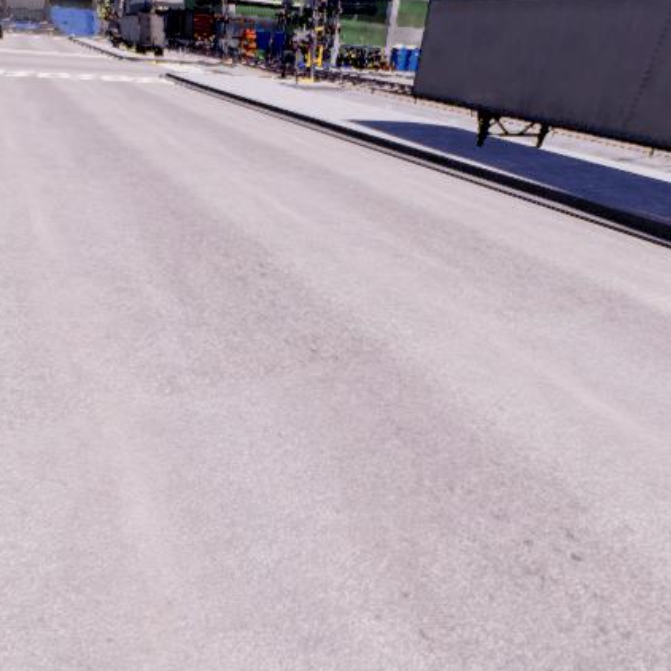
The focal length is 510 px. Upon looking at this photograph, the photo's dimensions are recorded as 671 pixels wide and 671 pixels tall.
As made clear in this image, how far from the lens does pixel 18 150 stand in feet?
33.4

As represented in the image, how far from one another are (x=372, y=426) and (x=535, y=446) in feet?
3.91

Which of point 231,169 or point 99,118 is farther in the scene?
point 99,118

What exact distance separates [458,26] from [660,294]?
37.6ft

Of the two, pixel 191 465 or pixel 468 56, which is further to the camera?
pixel 468 56

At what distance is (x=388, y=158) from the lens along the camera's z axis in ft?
45.2

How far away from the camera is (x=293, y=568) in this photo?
106 inches

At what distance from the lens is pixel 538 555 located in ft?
10.0

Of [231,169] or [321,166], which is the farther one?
[321,166]

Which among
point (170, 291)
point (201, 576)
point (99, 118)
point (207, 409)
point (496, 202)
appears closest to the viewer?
point (201, 576)

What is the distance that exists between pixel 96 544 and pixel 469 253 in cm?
642

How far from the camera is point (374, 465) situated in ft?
11.4

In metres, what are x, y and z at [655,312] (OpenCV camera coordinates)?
(3.71, -0.26, 6.56)

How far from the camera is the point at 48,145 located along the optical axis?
10894mm

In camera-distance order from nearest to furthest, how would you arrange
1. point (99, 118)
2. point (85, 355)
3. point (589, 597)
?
1. point (589, 597)
2. point (85, 355)
3. point (99, 118)

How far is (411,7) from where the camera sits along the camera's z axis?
67.7 m

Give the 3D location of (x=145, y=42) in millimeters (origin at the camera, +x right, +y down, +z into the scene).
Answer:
(-20365, -31130, 52759)

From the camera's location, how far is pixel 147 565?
253 centimetres

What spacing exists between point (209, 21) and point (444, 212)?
7613 cm

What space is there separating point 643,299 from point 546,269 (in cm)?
118

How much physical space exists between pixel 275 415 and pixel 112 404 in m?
1.22

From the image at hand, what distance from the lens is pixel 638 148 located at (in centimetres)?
1862

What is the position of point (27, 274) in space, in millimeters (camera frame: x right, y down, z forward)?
(-3401, -676, 5239)
